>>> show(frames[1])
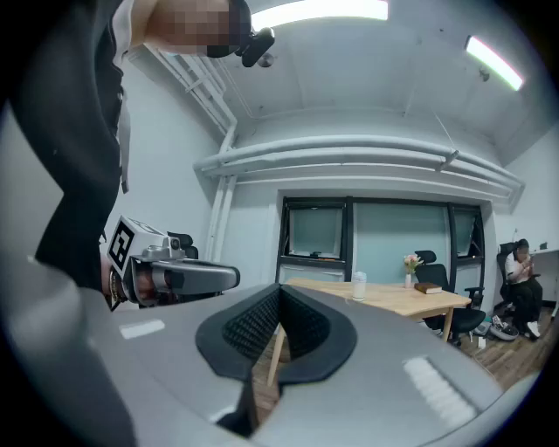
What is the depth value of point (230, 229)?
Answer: About 1.85 m from the camera.
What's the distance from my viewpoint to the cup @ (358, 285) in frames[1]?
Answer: That's 0.75 m.
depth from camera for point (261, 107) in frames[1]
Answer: The camera is 1.87 m from point (261, 107) in frames[1].
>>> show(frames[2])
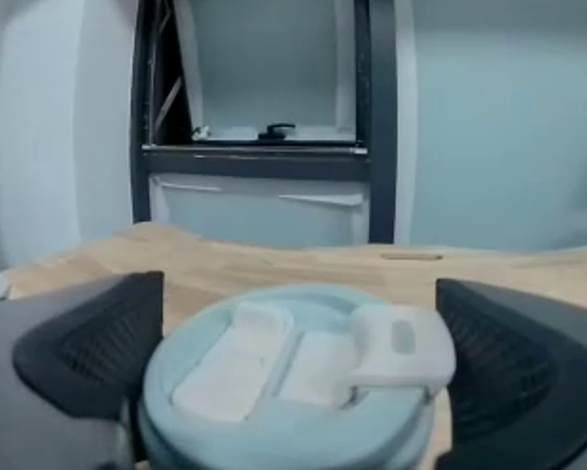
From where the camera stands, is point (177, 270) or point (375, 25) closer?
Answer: Point (177, 270) is the nearer one.
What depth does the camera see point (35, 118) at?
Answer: 0.81 m from the camera.
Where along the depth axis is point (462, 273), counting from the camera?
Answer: Somewhere near 0.51 m.
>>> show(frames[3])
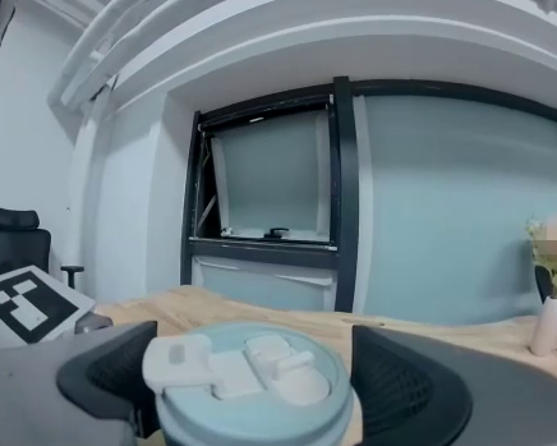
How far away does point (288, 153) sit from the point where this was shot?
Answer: 1.18 m from the camera.
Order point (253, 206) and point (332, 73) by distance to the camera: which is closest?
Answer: Pretty sure it's point (332, 73).
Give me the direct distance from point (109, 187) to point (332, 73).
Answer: Straight line: 1.61 m.
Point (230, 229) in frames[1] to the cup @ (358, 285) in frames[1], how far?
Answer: It comes to 1.70 m.
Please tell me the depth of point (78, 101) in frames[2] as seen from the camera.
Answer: I'd estimate 0.74 m.
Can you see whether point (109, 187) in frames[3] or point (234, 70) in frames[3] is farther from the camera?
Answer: Point (109, 187) in frames[3], I'd say.
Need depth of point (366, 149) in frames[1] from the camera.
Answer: Close to 1.15 m.
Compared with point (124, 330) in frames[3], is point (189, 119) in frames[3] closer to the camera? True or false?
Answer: False
